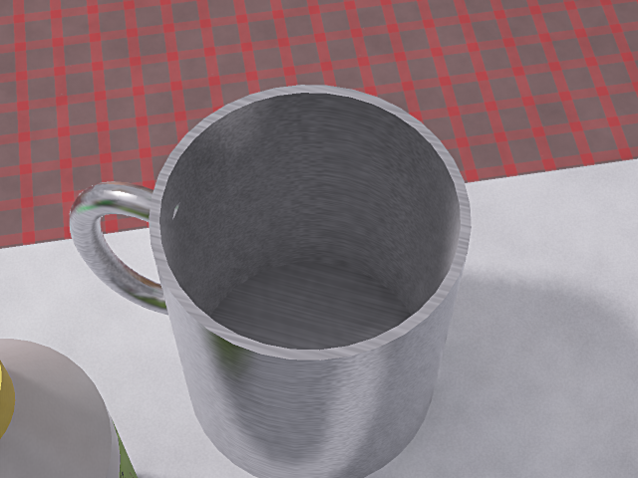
Seen from the camera, the mug @ [299, 269] lies at a depth of 42 cm.
Seen from the camera, pixel [624, 397] lies at a depth of 40 cm.
Seen from the camera, pixel [470, 54] lies at a depth of 159 cm.
